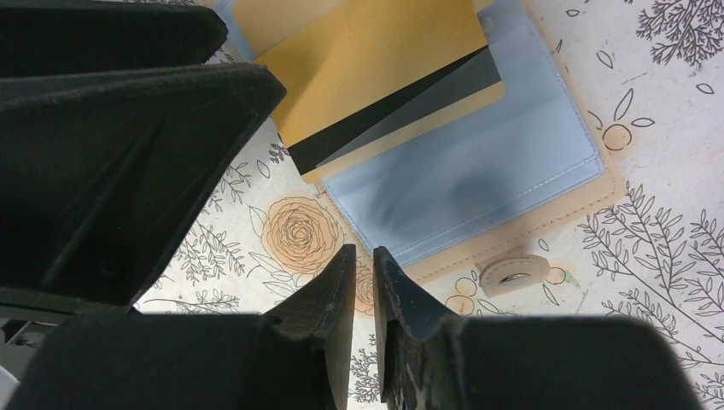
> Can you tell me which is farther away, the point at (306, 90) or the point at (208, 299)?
The point at (208, 299).
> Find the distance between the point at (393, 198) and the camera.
151 millimetres.
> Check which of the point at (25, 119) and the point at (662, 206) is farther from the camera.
The point at (662, 206).
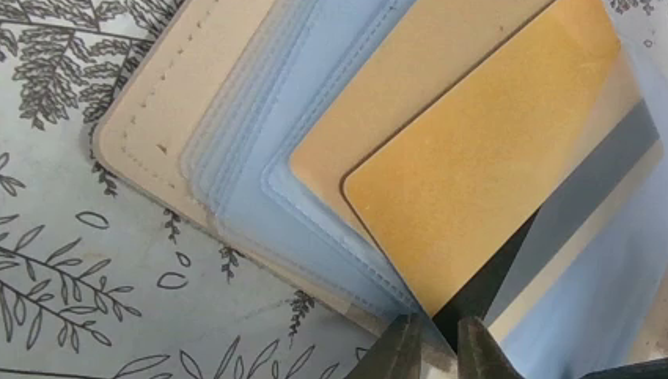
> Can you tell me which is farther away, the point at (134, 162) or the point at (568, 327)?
The point at (568, 327).
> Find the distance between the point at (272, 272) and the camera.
136 millimetres.
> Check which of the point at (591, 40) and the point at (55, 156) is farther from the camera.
The point at (591, 40).
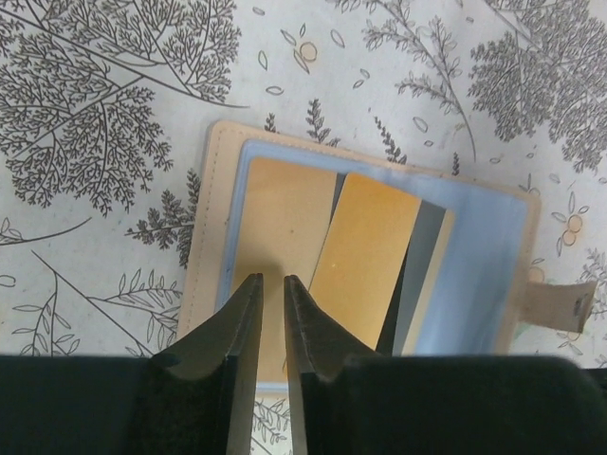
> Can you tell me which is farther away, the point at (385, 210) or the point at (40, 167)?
The point at (385, 210).
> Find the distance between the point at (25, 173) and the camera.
133 millimetres.
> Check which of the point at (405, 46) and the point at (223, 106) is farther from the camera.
The point at (405, 46).
